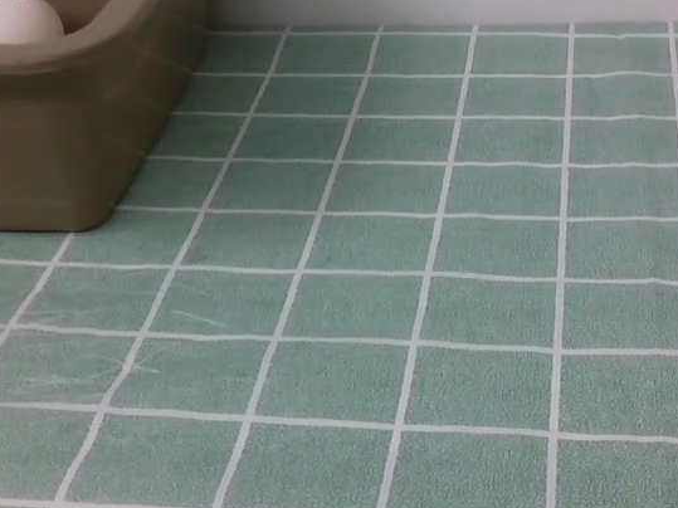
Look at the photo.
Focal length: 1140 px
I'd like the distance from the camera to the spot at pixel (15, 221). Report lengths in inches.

Estimated at 18.0 in.

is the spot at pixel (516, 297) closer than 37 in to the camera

Yes

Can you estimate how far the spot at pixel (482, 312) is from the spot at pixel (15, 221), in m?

Roughly 0.190 m.

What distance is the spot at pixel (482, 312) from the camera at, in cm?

Roughly 39.5 cm.

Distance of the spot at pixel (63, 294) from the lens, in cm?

Maybe 42.6 cm.

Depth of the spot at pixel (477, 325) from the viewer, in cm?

That's 38.9 cm.

